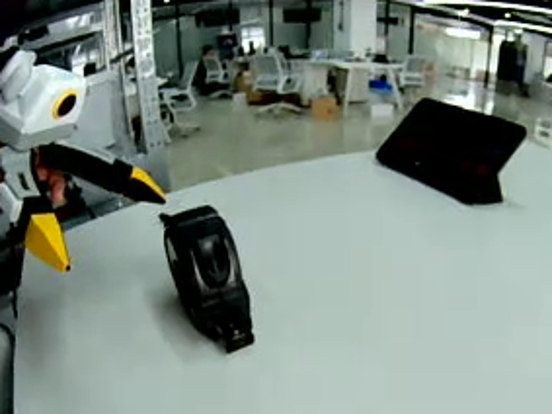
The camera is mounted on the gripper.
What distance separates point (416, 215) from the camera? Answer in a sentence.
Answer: The depth is 47.6 cm.
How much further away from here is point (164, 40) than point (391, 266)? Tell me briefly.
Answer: Around 509.6 cm deeper.
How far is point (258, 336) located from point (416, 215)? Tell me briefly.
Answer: Roughly 26.7 cm in a straight line.
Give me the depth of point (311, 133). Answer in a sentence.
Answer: It's roughly 369.0 cm from the lens.
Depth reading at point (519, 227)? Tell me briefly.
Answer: Around 44.3 cm.
